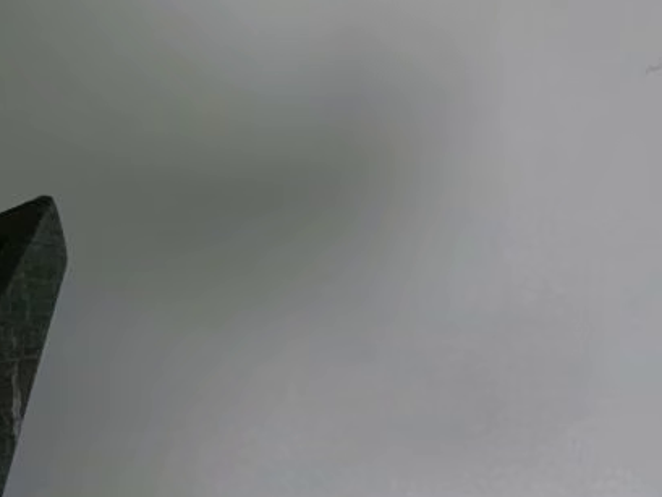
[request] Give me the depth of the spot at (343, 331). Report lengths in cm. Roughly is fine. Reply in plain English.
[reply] About 27 cm from the camera.
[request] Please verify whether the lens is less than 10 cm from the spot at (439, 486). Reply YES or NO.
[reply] NO.
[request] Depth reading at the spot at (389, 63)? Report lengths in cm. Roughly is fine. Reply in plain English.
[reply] It's roughly 27 cm from the lens.
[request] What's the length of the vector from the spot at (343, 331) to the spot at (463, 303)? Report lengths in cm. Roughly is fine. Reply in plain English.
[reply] About 3 cm.
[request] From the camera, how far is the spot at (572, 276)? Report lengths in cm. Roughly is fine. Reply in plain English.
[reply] I'd say 27 cm.
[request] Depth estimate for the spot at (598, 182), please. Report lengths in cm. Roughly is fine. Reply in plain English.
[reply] The camera is 27 cm from the spot at (598, 182).
